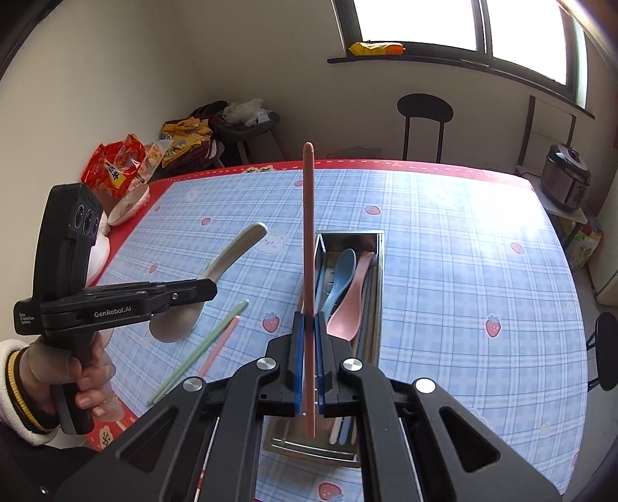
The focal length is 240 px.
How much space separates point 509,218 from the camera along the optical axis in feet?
1.04

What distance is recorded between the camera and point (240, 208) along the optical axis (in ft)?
1.61

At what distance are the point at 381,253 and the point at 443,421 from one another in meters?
0.25

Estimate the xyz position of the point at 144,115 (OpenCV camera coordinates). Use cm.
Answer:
(-76.2, -66.8, 77.5)

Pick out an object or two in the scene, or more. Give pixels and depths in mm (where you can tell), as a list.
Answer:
- pink chopstick [308,270]
- tray [381,270]: 275 mm

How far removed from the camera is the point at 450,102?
80.2 centimetres

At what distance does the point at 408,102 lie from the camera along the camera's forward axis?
0.78m

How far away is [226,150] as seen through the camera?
1038 millimetres

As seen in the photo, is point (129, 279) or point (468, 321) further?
point (129, 279)

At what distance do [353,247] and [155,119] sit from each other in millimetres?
1156

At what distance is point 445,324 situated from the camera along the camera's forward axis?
0.25m

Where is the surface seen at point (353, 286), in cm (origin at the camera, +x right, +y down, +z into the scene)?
(6.0, 3.7, 29.4)

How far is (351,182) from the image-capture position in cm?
46.4

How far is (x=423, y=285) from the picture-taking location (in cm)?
29.1

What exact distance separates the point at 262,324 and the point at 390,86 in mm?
1144

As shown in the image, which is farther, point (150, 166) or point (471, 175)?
point (150, 166)

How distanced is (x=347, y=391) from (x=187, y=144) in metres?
1.08
